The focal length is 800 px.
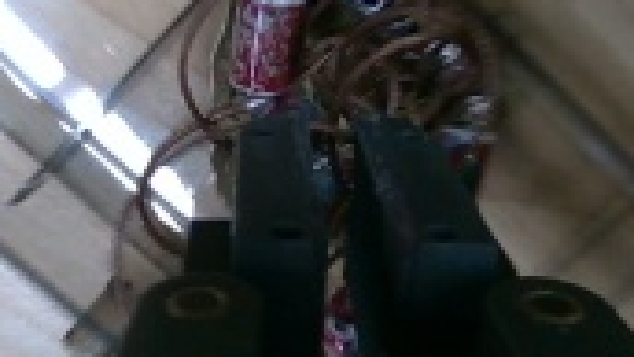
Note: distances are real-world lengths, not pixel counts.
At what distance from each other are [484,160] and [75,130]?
0.066 meters

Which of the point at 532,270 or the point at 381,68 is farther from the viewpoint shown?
the point at 532,270

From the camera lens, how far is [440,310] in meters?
0.078

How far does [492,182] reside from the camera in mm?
133

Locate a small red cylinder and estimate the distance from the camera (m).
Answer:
[267, 38], 0.106 m

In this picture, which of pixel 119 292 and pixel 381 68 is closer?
pixel 381 68

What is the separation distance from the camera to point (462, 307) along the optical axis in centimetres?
7.8

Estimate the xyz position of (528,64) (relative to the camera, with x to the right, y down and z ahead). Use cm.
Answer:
(3.3, -1.8, 12.8)

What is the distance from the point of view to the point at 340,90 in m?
0.107

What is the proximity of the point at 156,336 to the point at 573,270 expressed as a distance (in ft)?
0.297

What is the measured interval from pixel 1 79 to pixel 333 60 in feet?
0.183

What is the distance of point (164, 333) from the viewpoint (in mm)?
67

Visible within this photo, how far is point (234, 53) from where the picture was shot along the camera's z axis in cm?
12.3

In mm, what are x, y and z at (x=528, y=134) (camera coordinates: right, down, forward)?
(34, -7, 131)

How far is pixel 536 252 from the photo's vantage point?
0.136 metres

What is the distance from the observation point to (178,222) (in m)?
0.133
